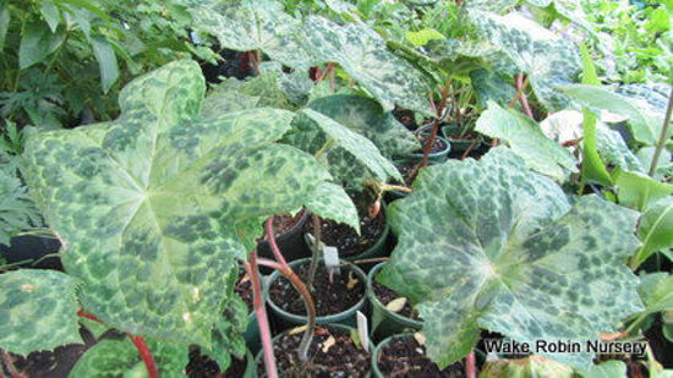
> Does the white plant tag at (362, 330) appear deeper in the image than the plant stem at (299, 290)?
yes
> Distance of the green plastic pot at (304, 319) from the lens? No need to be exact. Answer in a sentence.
The green plastic pot at (304, 319) has a depth from the camera of 0.84 meters.
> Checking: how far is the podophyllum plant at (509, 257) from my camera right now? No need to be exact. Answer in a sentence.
The camera's distance to the podophyllum plant at (509, 257) comes out to 0.59 meters.
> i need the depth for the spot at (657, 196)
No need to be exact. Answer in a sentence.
The spot at (657, 196) appears at a camera distance of 0.76 meters.
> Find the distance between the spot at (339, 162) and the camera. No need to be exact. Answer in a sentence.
The spot at (339, 162) has a depth from the camera of 0.68 meters.
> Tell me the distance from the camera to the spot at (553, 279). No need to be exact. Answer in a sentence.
The distance between the lens and the spot at (553, 279) is 0.56 meters.
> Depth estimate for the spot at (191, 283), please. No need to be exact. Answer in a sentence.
The spot at (191, 283) appears at a camera distance of 0.43 meters.
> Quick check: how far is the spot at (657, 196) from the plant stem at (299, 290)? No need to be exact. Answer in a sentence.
As the crow flies, the spot at (657, 196) to the plant stem at (299, 290) is 0.43 meters.
